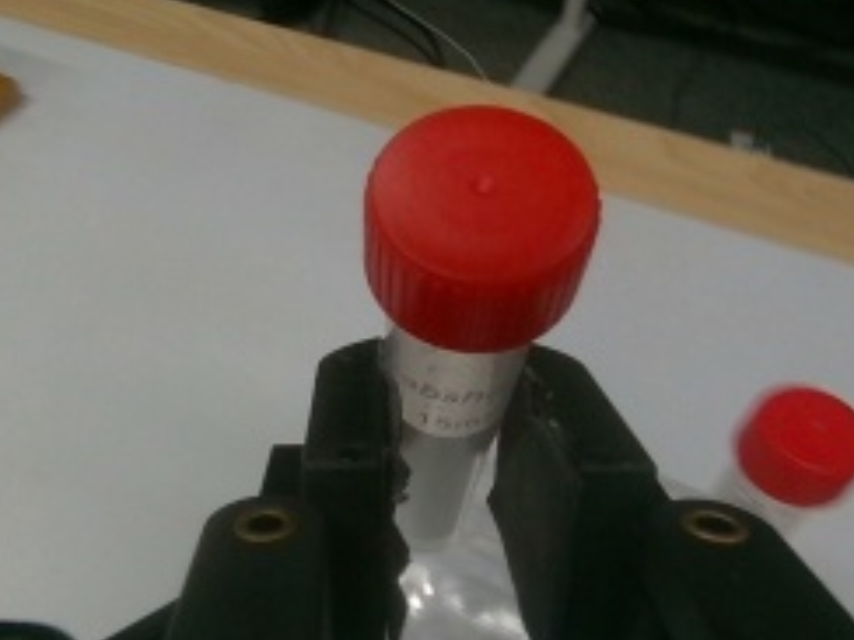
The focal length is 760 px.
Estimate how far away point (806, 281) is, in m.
0.337
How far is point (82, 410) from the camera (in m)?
0.287
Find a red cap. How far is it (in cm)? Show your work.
Pixel: (481, 187)
Opposite edges: (481, 106), (481, 351)
Size in pixels = 351 - 106 = 245 px
Physical size: about 2.0 cm
Distance = focal length * physical size / size in pixels = 760 * 2.0 / 245 = 6.2 cm
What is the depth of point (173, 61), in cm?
47.3
